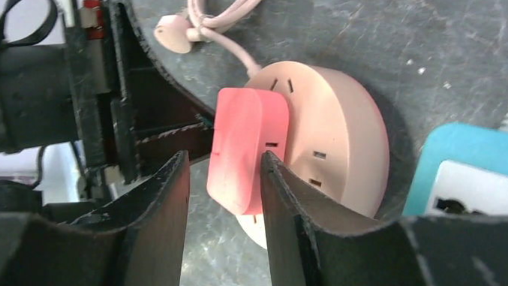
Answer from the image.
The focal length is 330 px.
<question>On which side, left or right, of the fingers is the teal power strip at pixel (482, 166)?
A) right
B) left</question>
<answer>A</answer>
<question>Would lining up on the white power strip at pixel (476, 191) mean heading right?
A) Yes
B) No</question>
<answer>A</answer>
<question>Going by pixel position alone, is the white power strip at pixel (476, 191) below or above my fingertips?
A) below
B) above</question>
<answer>A</answer>
